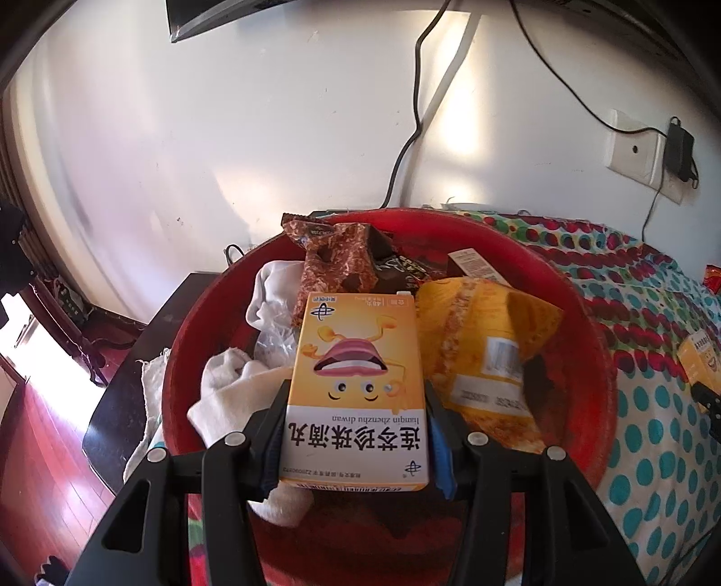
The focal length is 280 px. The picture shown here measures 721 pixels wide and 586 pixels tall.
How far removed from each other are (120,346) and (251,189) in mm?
1165

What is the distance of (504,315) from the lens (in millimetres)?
124

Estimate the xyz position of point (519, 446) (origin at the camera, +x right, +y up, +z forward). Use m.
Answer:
(0.076, -0.063, 0.100)

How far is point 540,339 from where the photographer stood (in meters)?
0.140

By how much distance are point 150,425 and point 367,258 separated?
1.135 ft

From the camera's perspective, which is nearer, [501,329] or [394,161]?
[501,329]

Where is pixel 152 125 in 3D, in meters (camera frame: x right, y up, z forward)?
(-0.378, 0.344, 0.320)

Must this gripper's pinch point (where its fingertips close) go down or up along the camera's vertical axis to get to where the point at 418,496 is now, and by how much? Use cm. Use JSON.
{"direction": "down", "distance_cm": 7.0}

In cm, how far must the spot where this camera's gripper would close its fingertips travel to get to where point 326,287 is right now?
6.5

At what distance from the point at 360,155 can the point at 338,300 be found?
272mm

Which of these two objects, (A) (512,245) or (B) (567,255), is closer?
(A) (512,245)

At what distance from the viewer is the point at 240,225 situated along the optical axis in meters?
0.453

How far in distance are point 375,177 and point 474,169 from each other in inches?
5.07

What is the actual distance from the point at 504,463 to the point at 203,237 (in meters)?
0.601

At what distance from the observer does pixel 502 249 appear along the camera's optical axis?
0.775 ft

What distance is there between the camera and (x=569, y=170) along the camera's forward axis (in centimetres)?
23.3

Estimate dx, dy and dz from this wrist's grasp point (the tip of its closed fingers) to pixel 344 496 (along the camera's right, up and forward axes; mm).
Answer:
(-6, -71, 2)

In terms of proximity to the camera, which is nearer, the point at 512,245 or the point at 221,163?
the point at 512,245

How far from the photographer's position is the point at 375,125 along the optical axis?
0.919 feet

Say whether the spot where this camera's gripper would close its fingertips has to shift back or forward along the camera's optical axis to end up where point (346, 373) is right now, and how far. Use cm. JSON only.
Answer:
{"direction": "back", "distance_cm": 2.9}

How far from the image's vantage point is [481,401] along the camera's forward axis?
0.373ft

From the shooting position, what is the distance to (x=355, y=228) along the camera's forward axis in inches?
7.97

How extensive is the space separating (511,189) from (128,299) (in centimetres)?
131.2

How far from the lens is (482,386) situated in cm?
11.6

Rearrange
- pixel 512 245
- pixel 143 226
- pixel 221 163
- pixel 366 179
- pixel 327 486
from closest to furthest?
pixel 327 486 < pixel 512 245 < pixel 366 179 < pixel 221 163 < pixel 143 226

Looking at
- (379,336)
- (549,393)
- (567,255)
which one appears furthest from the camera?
(567,255)

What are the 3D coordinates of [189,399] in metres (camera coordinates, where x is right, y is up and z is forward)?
(-0.116, -0.062, 0.161)
